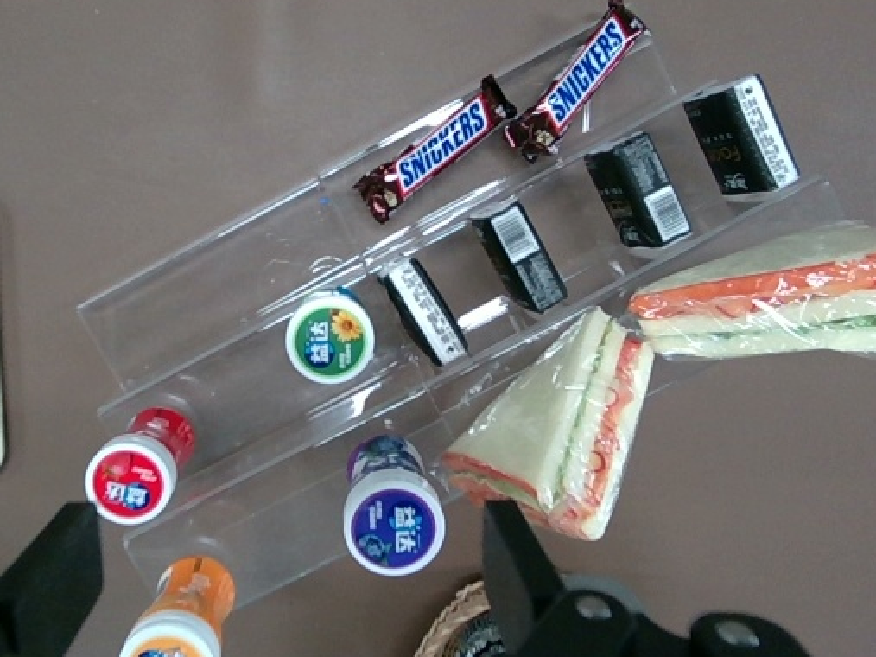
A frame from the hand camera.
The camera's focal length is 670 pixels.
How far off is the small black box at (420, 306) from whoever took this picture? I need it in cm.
43.5 cm
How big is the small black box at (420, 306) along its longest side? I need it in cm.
7.5 cm
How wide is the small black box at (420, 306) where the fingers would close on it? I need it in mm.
28 mm
